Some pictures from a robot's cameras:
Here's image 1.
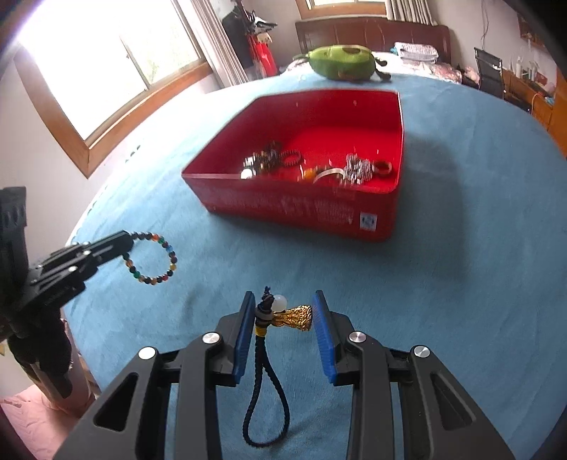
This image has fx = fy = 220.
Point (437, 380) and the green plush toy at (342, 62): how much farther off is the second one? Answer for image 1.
By about 35.0 centimeters.
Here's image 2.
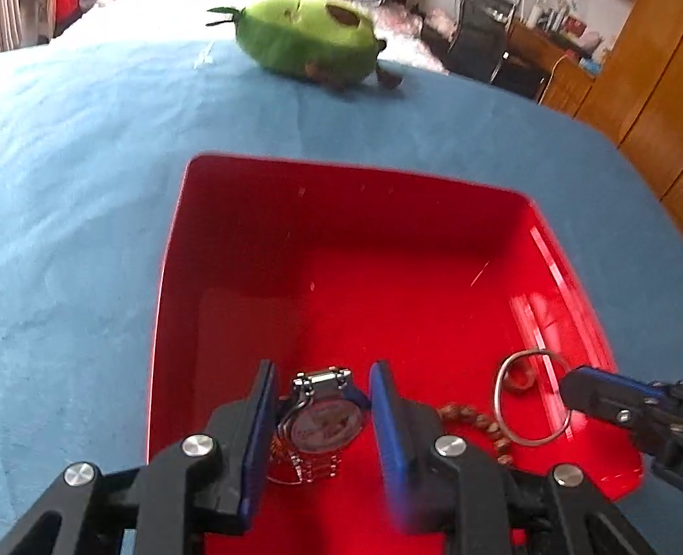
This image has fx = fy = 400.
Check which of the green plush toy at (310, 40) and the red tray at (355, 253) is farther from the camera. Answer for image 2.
The green plush toy, by depth.
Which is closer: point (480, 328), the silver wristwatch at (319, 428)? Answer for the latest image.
The silver wristwatch at (319, 428) is closest.
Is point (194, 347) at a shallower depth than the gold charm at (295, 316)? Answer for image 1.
yes
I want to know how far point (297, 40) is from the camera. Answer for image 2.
It's 39.9 centimeters away.
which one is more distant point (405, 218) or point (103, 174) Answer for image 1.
Point (103, 174), I'd say.
